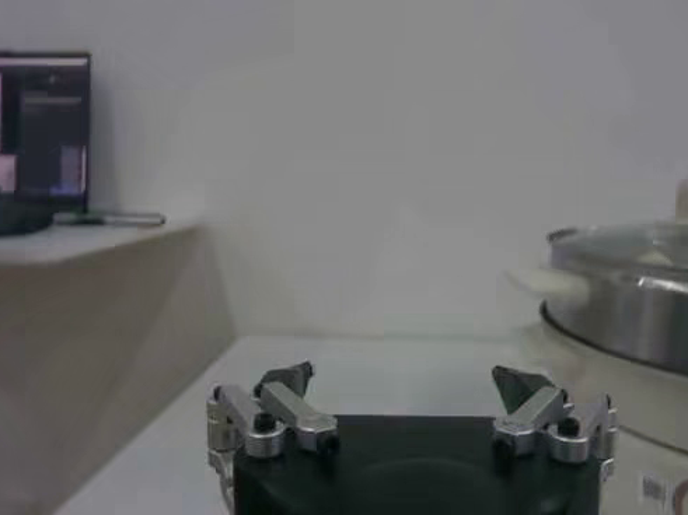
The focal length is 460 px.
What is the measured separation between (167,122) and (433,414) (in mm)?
640

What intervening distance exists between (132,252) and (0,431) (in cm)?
46.3

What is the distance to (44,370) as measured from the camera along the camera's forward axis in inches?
35.81

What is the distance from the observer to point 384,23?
2.355ft

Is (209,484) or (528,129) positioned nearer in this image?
(209,484)

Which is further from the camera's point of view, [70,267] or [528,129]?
[70,267]

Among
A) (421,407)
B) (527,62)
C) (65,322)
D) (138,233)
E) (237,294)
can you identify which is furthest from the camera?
(65,322)

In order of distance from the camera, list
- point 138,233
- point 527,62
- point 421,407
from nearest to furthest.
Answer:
point 421,407 < point 138,233 < point 527,62

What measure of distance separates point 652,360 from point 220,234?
679 millimetres

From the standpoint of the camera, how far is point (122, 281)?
2.828ft

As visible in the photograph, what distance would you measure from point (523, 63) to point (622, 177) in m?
0.236

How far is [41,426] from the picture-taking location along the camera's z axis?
3.055ft

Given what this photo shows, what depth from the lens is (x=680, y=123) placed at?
64.6cm

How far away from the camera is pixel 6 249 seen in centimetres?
49.2

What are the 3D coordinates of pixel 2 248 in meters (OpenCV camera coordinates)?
(-0.341, -0.009, 0.492)

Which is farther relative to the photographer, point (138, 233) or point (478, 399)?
point (138, 233)

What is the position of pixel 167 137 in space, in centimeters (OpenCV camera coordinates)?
(-29.8, -20.3, 81.3)

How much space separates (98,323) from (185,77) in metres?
0.468

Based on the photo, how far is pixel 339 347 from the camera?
74.2 cm

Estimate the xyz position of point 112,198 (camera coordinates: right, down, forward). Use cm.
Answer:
(-40.3, -10.4, 84.7)

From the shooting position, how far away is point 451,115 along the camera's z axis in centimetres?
71.9

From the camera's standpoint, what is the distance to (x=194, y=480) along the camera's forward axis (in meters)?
0.456

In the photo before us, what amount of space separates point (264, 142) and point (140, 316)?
0.388m
